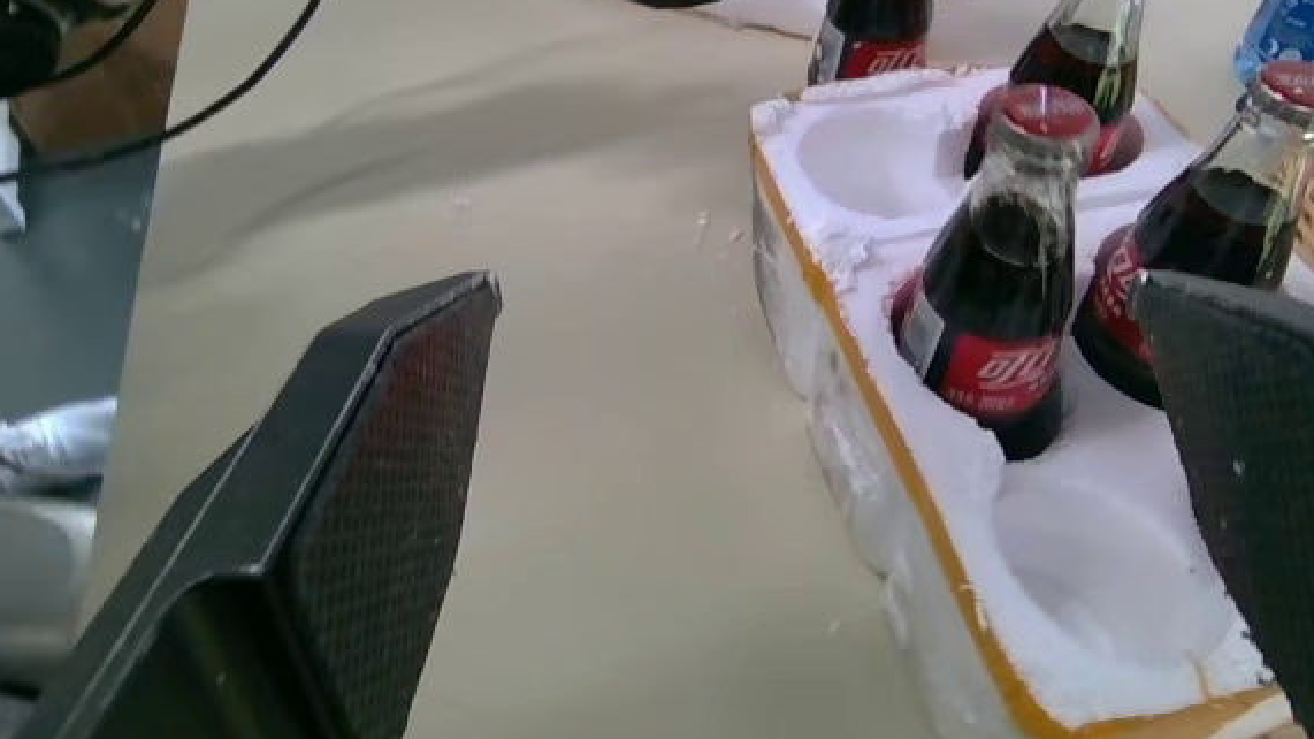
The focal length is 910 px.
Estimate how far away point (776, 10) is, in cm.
57.8
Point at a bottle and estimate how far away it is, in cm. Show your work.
Pixel: (1223, 222)
Endpoints: (1172, 181), (1280, 281)
Size in the image = √((1280 − 1172)² + (281 − 181)²) = 147 px
True size ≈ 4.7 cm
Distance = focal length × true size ÷ size in the image = 910 × 4.7 ÷ 147 = 29.1 cm
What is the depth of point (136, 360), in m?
0.41
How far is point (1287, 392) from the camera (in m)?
0.07
